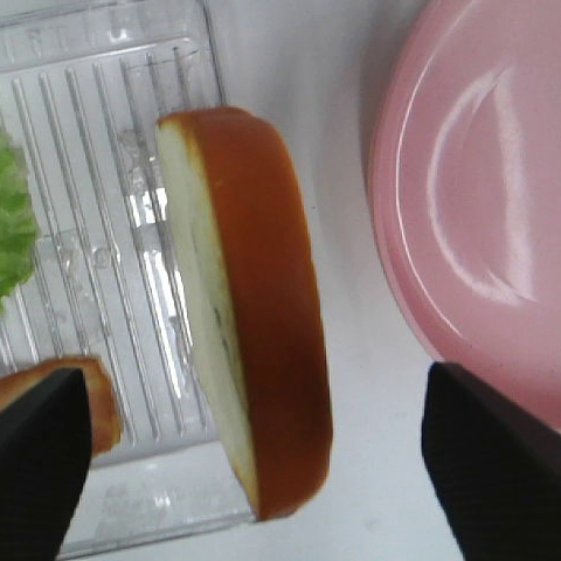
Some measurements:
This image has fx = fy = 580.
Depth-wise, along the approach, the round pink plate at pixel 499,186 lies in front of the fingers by 5.3 inches.
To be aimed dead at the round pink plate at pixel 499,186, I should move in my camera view up.
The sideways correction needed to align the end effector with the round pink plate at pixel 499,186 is 4.1 inches to the right.
